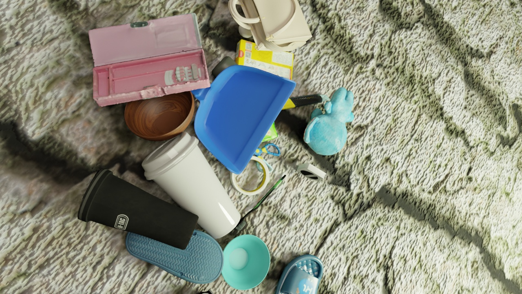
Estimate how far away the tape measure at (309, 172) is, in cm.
95.2
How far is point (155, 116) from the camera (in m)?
0.765
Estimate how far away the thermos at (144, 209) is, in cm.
73.2
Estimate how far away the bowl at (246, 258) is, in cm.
86.2
